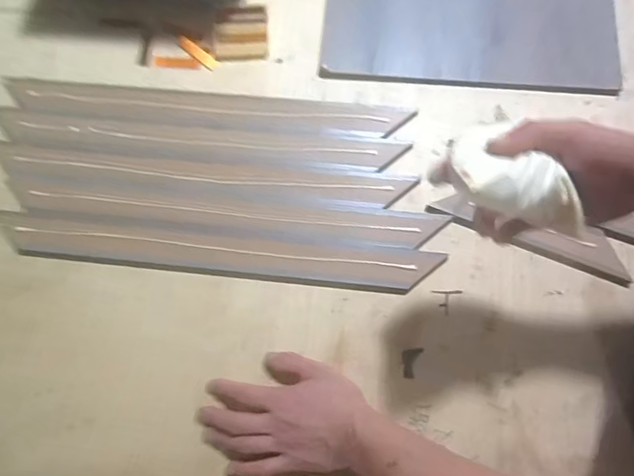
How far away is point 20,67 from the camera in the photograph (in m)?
0.607

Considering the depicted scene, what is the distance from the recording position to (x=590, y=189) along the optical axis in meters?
0.350

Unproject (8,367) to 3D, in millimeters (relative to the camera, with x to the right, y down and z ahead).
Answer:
(-325, 136, 479)

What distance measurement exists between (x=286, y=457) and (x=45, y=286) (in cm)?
32.6

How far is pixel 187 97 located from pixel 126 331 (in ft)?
0.961

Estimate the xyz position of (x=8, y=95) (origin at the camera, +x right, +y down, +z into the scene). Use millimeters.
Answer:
(-394, -182, 592)

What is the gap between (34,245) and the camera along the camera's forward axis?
53.2cm

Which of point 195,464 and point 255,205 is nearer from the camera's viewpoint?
point 195,464

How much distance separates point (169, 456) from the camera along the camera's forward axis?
1.510 feet

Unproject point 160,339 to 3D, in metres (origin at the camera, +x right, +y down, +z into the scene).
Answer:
(-0.169, 0.110, 0.496)

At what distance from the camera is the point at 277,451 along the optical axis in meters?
0.444

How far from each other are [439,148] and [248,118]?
23.4cm

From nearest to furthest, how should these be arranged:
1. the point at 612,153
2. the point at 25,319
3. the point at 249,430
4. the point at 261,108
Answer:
the point at 612,153
the point at 249,430
the point at 25,319
the point at 261,108

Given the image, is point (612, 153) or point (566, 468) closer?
point (612, 153)

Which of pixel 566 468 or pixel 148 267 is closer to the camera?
pixel 566 468

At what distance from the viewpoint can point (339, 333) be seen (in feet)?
1.634

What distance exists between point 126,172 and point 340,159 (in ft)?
0.838

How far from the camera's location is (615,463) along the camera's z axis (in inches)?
17.74

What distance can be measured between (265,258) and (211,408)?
0.167 meters

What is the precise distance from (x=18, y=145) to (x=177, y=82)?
208 mm

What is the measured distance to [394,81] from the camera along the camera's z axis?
590mm

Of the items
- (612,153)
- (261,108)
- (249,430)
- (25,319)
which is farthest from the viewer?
(261,108)

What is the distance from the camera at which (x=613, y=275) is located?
1.685ft
